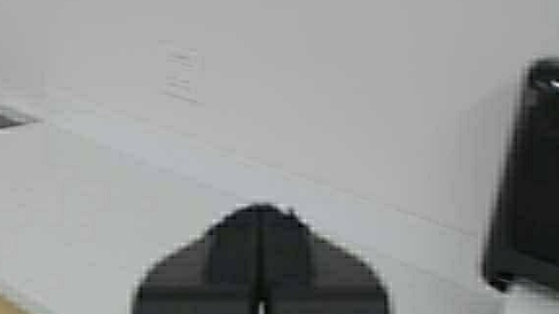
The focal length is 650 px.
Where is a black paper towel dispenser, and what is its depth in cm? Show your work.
Pixel: (533, 244)
Endpoints: (531, 66), (531, 279)
Span in pixels = 279 - 66 = 213 px
Actual span ≈ 28.1 cm
Depth = focal length × actual span / span in pixels = 650 × 28.1 / 213 = 85.8 cm
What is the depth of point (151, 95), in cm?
142.2
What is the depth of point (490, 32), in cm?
97.6
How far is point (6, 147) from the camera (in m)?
1.510
